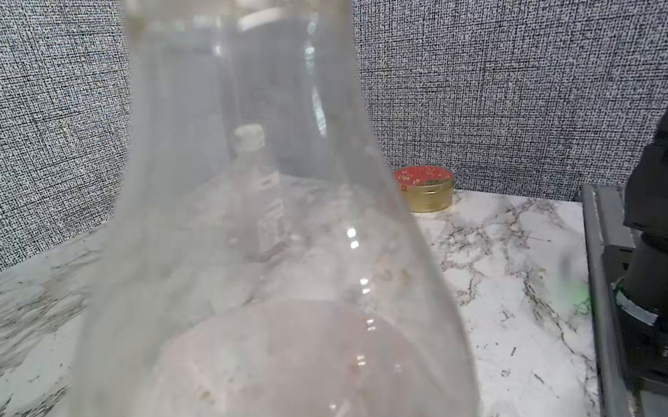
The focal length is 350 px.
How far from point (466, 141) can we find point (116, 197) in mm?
648

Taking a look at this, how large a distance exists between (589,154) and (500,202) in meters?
0.154

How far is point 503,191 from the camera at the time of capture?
66.6cm

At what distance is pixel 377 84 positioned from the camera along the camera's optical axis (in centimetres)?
68.9

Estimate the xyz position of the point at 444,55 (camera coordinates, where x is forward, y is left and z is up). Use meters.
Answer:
(0.625, -0.175, 0.233)

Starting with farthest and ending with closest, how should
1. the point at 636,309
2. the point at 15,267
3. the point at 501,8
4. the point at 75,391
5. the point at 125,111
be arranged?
the point at 125,111, the point at 501,8, the point at 15,267, the point at 636,309, the point at 75,391

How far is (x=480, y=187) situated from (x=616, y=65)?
0.760 ft

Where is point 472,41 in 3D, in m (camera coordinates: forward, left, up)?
(0.601, -0.210, 0.243)

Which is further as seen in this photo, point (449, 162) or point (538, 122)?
point (449, 162)

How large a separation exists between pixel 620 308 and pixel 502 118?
1.169ft

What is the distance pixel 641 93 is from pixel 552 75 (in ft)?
0.345

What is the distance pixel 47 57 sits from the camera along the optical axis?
51.2 cm

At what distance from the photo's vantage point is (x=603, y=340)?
31.9 centimetres

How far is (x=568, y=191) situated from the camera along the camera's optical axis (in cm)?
62.5

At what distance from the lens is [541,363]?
30.2 cm

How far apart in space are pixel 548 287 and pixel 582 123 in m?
0.309

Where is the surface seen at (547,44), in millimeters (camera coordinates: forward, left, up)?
(567, -299, 218)

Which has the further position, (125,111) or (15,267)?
(125,111)

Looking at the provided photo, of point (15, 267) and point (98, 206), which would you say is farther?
point (98, 206)

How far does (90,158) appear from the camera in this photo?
1.905ft

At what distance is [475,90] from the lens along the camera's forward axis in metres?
0.625

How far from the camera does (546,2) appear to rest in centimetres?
55.0

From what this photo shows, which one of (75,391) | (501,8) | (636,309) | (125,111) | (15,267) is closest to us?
(75,391)
